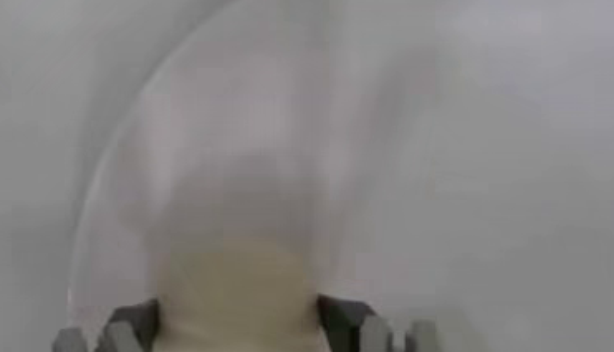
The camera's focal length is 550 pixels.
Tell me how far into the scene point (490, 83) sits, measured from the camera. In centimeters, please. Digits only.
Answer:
26.1
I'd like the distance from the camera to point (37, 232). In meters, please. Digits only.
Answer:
0.243
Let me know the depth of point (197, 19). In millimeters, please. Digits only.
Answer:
259
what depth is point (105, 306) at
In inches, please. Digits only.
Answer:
9.0
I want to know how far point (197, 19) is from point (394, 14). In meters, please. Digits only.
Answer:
0.091
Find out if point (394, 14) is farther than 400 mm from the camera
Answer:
nope
